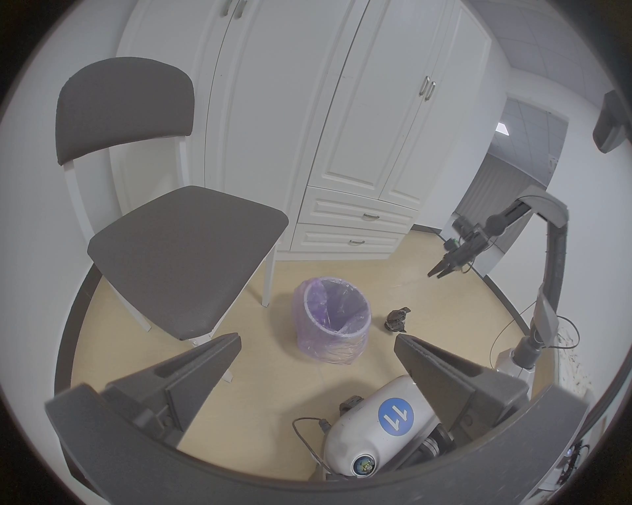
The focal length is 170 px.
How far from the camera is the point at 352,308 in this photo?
0.580 meters

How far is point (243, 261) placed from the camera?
28.4 centimetres

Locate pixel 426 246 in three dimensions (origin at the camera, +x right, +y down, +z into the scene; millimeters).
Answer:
(1299, -82, 1782)

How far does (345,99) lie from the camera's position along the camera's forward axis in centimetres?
48.0

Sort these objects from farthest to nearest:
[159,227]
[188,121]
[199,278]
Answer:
[188,121] → [159,227] → [199,278]

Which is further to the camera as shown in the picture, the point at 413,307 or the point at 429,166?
the point at 413,307

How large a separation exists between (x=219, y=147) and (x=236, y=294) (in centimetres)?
52.6

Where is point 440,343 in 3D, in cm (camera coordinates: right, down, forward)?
(71.9, 52.1, 77.3)

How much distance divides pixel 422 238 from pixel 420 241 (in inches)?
5.59

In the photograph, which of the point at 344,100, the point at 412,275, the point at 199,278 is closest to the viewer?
the point at 199,278

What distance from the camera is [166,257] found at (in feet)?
0.763

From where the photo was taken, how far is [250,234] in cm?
34.6

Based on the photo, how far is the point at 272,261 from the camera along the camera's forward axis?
0.539 metres

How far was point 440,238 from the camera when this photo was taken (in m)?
2.241

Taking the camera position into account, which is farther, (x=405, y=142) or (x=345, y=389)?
(x=405, y=142)

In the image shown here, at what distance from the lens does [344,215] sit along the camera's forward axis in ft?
2.785

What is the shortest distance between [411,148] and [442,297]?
43.02 inches

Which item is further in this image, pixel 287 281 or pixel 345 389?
pixel 287 281

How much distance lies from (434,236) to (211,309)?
109.75 inches

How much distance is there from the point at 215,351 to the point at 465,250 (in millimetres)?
591

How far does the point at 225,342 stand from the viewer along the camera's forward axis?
7.7cm

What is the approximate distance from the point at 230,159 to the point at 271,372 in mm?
756

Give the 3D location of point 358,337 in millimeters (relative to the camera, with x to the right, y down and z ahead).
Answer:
(124, 241, 452)
